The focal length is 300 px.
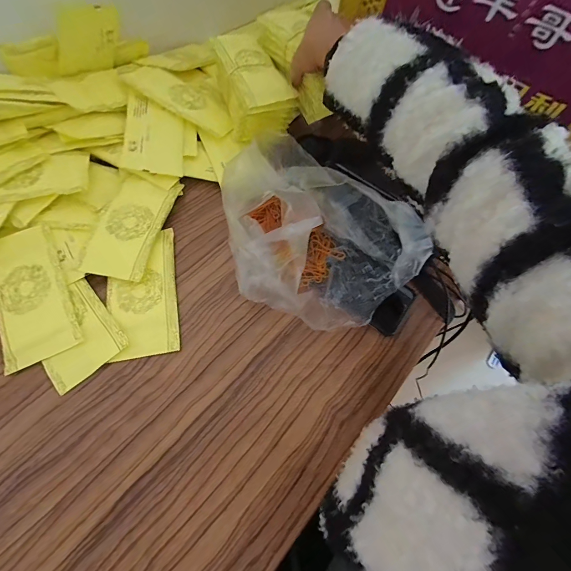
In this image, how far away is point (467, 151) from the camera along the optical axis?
22.8 cm

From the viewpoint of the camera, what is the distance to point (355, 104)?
315mm

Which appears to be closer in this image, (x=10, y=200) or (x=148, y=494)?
(x=148, y=494)

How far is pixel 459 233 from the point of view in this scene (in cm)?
23.2

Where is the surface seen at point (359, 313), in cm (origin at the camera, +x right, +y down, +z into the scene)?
(8.8, 3.3, 35.0)

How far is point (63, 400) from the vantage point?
32.1 cm

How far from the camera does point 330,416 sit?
0.335m

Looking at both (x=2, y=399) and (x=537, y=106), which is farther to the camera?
(x=537, y=106)

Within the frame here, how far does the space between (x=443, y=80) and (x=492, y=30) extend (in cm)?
19.6

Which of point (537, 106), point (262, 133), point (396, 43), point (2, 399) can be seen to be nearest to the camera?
point (396, 43)

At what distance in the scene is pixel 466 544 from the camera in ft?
0.471

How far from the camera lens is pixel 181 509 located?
11.39 inches

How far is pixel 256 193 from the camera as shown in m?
0.299

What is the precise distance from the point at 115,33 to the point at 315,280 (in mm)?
482

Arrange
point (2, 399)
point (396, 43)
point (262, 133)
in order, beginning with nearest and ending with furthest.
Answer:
point (396, 43), point (2, 399), point (262, 133)

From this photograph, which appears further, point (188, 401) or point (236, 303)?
point (236, 303)

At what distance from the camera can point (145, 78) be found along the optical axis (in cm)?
46.5

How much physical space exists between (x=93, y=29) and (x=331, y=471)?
0.662 meters

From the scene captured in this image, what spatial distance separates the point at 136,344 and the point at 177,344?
46 millimetres

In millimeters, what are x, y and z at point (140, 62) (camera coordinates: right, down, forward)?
(-266, -408, 539)

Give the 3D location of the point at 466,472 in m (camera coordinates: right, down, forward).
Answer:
(0.098, 0.102, 0.161)

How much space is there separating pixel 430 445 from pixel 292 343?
201 millimetres

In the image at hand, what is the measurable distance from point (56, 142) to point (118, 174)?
0.274 feet
